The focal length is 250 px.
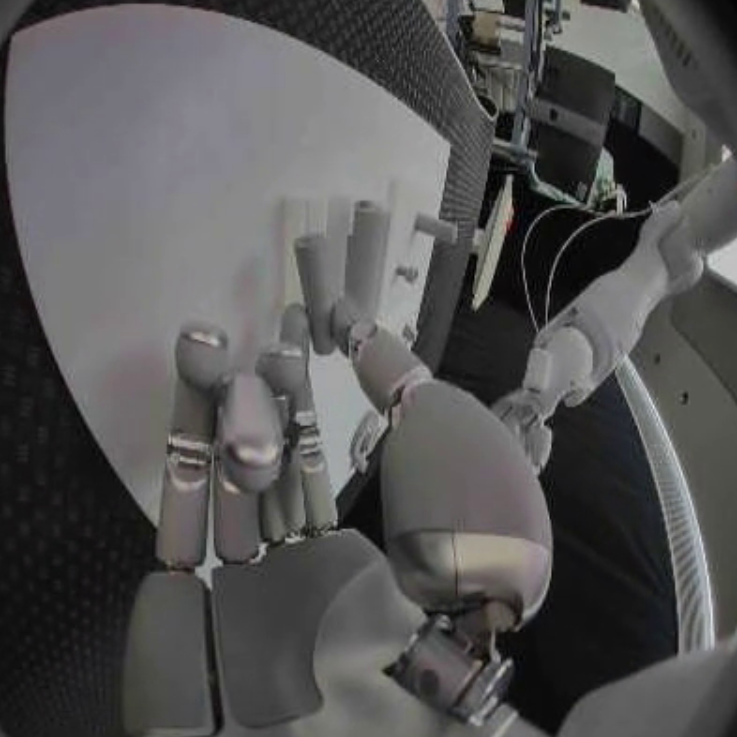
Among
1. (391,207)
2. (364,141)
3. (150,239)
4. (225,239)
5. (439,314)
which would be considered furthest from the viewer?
(439,314)

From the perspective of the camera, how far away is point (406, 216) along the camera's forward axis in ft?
0.76

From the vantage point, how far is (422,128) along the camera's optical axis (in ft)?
0.68

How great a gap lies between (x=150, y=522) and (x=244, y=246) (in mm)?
134

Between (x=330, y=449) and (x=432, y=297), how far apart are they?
310mm

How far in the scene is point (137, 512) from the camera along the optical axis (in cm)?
8.8

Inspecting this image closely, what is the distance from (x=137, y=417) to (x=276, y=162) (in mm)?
115

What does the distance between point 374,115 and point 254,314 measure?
0.455 ft

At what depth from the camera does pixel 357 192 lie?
162mm

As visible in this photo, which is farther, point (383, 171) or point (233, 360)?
point (383, 171)

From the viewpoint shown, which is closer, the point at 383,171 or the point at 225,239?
the point at 225,239

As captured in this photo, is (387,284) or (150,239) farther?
(387,284)

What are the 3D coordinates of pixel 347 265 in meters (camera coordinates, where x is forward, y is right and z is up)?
(0.157, -0.012, 0.053)

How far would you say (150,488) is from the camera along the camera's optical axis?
9.1 cm

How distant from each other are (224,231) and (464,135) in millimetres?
410

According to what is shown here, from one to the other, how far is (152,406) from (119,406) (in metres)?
0.02

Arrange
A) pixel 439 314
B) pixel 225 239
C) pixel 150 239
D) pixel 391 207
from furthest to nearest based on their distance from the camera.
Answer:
pixel 439 314
pixel 391 207
pixel 225 239
pixel 150 239

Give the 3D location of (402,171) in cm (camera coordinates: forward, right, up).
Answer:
(20.2, 3.3, 14.2)

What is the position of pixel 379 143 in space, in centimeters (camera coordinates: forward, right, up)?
(16.2, 1.2, 13.5)

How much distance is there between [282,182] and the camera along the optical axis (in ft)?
0.36

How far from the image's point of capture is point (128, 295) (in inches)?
2.53

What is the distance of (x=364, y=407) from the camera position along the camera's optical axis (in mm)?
325

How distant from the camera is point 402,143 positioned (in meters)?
0.19
